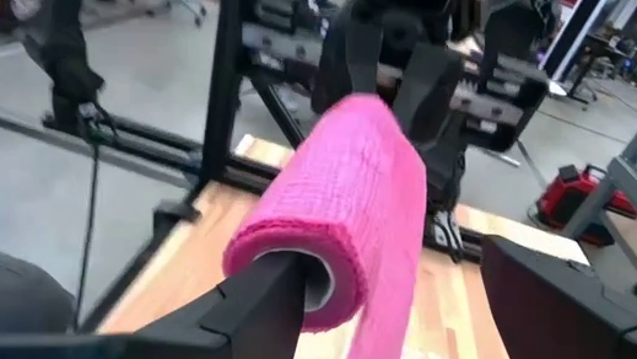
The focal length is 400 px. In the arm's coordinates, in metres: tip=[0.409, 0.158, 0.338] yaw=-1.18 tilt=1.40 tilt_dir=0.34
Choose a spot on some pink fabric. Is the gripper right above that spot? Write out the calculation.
Pink fabric: at (339, 210)
Spot straight below the gripper: below the image
Gap right in the image ≈ -0.019 m
Gap up in the image ≈ -0.001 m
Image right, in the arm's axes = (cos(yaw), sin(yaw)) = (cos(-1.18), sin(-1.18)) = (0.381, -0.925)
Image up, in the arm's axes = (-sin(yaw), cos(yaw)) = (0.925, 0.381)
Move = gap right * image right + gap up * image up = -0.019 * (0.381, -0.925) + (-0.001) * (0.925, 0.381) = (-0.008, 0.017) m
Target = tip + move = (0.409, 0.158) + (-0.008, 0.017) = (0.401, 0.175) m
Distance to move = sqrt((-0.008)^2 + 0.017^2) = 0.019 m
Lined up (within 0.02 m)? 0.019 < 0.02, so yes
